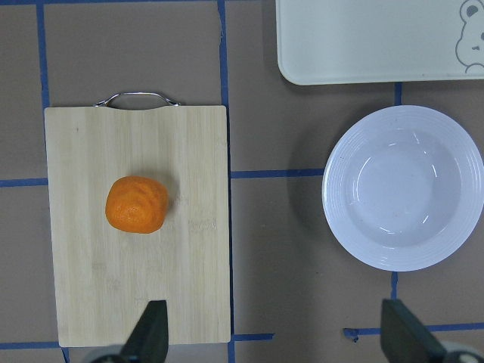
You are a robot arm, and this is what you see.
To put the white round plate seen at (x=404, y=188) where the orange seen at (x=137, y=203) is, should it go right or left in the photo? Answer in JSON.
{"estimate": "left"}
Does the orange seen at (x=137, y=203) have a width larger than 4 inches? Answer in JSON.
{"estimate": false}
